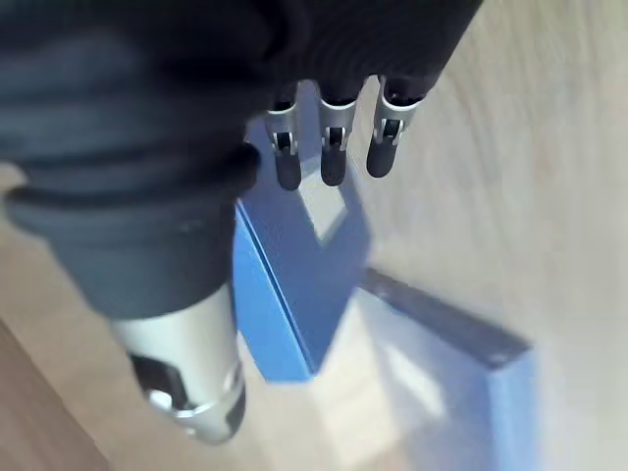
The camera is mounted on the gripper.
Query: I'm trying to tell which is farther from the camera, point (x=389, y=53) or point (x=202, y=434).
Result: Point (x=202, y=434).
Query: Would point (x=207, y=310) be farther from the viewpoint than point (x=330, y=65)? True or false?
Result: True.
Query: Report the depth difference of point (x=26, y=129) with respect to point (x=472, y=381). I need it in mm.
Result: Roughly -168 mm.
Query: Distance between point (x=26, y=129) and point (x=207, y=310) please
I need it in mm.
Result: Roughly 57 mm.
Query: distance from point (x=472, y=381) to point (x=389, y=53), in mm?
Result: Roughly 223 mm.
